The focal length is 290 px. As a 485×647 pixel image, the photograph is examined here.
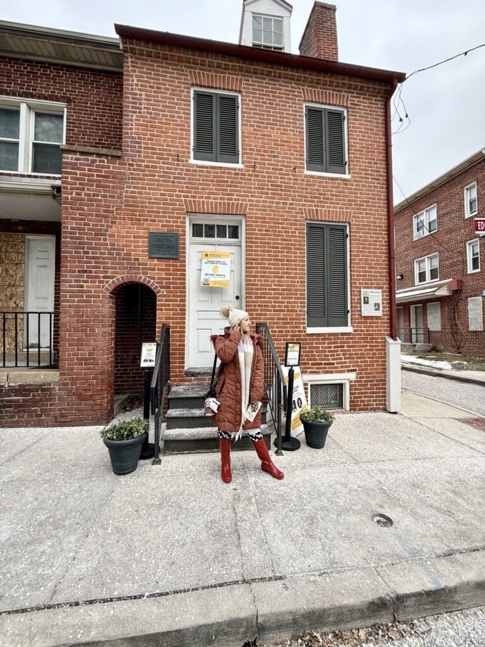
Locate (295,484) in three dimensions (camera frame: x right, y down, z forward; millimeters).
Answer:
(545, 1662, 2971)

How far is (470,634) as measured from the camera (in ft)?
5.55

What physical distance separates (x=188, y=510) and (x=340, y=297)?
4.32m

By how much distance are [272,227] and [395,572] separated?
15.5ft

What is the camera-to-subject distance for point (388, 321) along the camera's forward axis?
5.57 meters

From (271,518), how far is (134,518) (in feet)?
3.84

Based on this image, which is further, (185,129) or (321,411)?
(185,129)

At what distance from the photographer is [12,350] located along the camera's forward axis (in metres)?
5.70

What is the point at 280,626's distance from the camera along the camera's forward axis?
166 cm

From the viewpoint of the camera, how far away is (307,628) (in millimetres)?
1689

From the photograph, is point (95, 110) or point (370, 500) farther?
point (95, 110)

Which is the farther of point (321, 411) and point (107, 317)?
point (107, 317)

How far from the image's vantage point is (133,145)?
4.81m

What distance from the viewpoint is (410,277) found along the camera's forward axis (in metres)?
18.8

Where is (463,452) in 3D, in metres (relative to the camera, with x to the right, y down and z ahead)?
(2.91, 1.70, 3.79)

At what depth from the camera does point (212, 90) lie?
516cm

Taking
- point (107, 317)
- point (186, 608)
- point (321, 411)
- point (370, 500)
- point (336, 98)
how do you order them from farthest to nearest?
point (336, 98)
point (107, 317)
point (321, 411)
point (370, 500)
point (186, 608)

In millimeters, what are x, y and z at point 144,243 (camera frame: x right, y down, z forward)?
(-1630, -1326, 4770)

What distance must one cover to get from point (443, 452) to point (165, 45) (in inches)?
300

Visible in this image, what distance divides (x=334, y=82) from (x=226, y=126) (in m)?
2.33

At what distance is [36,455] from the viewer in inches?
141

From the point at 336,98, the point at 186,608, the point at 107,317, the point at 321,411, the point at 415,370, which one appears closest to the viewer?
the point at 186,608

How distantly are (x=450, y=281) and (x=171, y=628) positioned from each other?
59.0ft
